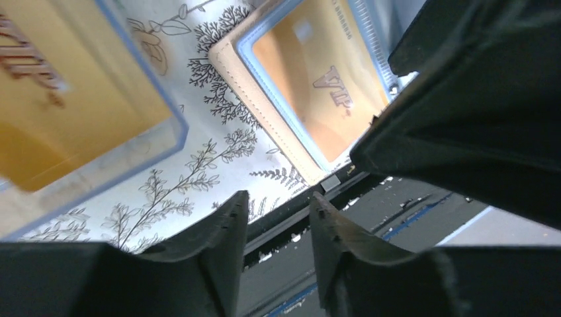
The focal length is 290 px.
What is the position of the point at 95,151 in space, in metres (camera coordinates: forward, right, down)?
(0.092, -0.061, -0.003)

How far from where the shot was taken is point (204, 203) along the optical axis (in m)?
0.166

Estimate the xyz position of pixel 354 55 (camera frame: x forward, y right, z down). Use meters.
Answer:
(0.154, 0.040, -0.058)

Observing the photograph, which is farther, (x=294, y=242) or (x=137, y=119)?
(x=294, y=242)

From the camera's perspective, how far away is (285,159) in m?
0.175

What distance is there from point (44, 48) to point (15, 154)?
0.110 feet

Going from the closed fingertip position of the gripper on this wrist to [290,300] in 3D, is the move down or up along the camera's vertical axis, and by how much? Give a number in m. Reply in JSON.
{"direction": "down", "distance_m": 0.096}

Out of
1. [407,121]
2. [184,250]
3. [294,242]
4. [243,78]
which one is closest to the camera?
[184,250]

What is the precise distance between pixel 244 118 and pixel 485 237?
334mm

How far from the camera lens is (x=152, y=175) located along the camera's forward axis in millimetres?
147

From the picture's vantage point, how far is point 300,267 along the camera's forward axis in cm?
22.3

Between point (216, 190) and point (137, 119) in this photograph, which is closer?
point (137, 119)

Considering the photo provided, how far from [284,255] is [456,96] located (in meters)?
0.166

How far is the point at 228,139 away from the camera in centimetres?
15.5

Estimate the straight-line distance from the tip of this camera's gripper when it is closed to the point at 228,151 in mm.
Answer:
38

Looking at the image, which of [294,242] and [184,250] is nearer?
[184,250]

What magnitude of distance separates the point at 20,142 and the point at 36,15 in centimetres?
3.7

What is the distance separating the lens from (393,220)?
0.807ft

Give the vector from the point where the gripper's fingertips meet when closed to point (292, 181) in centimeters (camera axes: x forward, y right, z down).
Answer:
(3.5, 0.9, -0.6)

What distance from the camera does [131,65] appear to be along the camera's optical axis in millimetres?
86

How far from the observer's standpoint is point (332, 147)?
174 mm

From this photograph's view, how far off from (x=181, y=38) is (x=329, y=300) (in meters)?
0.124

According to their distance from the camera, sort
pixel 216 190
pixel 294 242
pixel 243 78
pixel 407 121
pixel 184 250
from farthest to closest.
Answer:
pixel 294 242 > pixel 216 190 > pixel 243 78 > pixel 407 121 > pixel 184 250

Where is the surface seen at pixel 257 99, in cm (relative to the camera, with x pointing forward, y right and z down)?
(14.5, -1.3, -3.2)

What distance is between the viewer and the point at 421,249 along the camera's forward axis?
0.279 metres

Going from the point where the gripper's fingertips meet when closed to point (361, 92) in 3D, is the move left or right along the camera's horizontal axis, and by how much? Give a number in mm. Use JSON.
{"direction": "right", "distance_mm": 49}

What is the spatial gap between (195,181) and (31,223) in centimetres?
7.7
